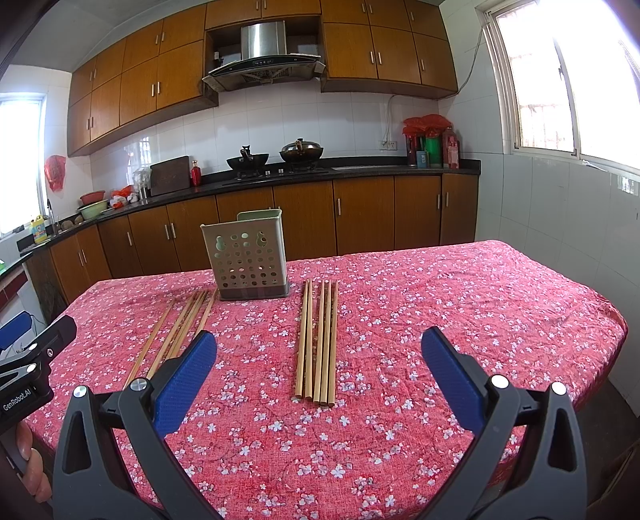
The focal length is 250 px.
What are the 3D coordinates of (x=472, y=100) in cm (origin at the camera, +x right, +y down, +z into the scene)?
(117.7, -123.3, 133.3)

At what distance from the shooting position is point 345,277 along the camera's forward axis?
0.469m

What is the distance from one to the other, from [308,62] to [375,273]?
1601 mm

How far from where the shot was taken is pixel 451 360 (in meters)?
0.077

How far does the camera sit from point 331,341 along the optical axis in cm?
30.0

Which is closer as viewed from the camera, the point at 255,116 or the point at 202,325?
the point at 202,325

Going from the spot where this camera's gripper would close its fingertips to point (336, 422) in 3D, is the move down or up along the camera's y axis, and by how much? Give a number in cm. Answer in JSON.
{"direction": "down", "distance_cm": 11.5}

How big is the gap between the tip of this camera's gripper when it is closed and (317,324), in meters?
0.217

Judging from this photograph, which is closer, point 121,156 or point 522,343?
point 522,343

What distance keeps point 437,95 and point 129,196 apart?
2.922 metres

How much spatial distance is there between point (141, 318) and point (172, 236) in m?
1.341

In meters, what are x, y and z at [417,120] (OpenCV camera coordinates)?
(0.831, -1.184, 1.741)

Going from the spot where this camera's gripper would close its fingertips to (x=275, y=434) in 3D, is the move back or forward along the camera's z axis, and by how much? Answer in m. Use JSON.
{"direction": "forward", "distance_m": 0.053}

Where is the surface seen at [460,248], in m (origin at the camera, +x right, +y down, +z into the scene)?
(0.367, -0.031, 0.569)

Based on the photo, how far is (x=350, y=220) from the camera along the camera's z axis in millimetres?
1577

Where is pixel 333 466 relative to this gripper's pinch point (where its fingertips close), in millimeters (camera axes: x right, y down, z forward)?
(10, 133, 21)

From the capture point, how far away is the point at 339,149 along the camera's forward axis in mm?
1909

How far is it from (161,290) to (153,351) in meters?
0.209

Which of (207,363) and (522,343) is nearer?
(207,363)

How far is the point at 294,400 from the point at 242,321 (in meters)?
0.164

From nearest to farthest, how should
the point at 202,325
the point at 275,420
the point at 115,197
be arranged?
the point at 275,420
the point at 202,325
the point at 115,197

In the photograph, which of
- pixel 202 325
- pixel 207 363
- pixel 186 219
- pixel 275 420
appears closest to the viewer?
pixel 207 363

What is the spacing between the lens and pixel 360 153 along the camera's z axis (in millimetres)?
1937

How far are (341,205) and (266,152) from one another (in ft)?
2.796

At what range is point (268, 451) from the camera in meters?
0.165

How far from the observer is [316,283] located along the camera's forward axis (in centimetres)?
45.5

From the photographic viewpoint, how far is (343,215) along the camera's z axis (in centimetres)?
156.0
